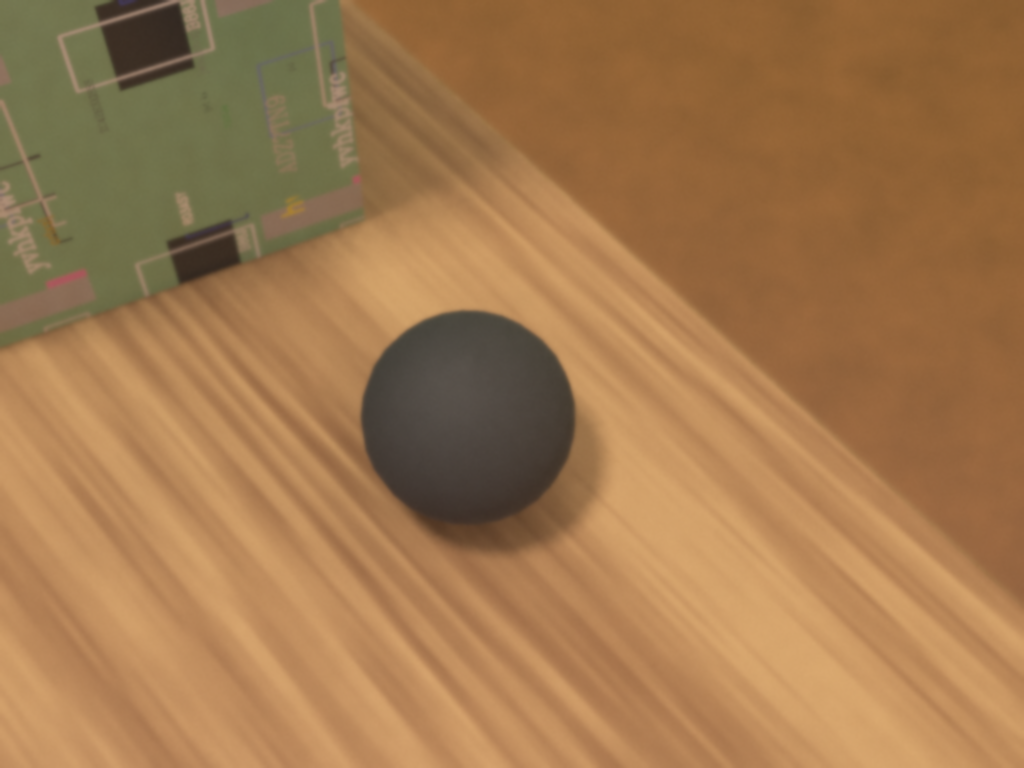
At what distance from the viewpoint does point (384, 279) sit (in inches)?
14.07

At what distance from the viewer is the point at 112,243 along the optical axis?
1.093 feet

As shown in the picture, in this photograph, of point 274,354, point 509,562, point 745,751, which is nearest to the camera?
point 745,751

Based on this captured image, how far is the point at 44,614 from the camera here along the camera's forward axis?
0.313 metres

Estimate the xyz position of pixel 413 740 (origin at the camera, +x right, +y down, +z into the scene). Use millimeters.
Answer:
(-19, 70, 301)

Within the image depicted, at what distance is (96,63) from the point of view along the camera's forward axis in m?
0.290

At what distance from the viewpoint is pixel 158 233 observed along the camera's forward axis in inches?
13.27

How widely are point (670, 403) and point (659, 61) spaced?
128.6cm

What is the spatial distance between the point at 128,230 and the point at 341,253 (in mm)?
52

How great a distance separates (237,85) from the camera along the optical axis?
0.311 m

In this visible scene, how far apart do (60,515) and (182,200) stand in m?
0.072

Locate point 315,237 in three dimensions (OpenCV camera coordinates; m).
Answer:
(-0.047, -0.035, 0.363)

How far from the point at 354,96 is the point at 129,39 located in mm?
103

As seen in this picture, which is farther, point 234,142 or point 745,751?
point 234,142

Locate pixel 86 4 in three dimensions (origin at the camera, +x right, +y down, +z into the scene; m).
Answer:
(-0.077, -0.069, 0.278)

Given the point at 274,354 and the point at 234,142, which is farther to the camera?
the point at 274,354

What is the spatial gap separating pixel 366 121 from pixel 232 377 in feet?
0.260

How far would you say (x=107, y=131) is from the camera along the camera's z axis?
30.5 centimetres

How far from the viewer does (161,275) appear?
0.349m

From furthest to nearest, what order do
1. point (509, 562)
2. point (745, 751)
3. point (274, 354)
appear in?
point (274, 354)
point (509, 562)
point (745, 751)

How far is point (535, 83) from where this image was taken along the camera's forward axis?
5.116ft

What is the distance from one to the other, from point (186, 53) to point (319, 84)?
3.3cm
